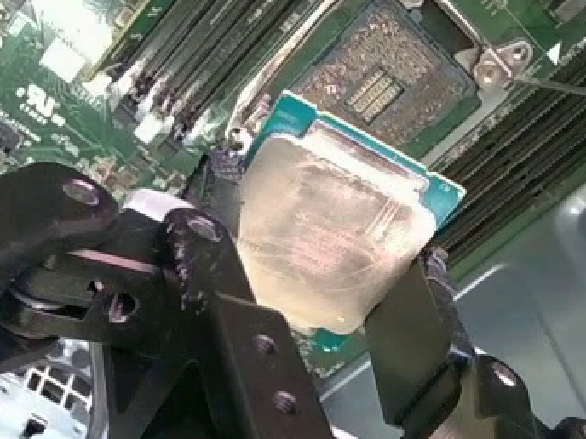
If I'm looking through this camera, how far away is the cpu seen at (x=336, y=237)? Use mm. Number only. 145
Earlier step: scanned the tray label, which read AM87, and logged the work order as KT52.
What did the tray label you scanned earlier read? AM87
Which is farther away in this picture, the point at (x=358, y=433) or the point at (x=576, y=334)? point at (x=358, y=433)
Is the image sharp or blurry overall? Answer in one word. Blurry
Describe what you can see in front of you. Two black gripper fingers are on either side of a processor with a silvery metal top. Behind it is a green circuit board with an open socket and rows of long, dark slots. Some grey metal is visible at the lower right.
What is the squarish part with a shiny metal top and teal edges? A computer processor (CPU)
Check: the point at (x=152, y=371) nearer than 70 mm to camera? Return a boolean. False
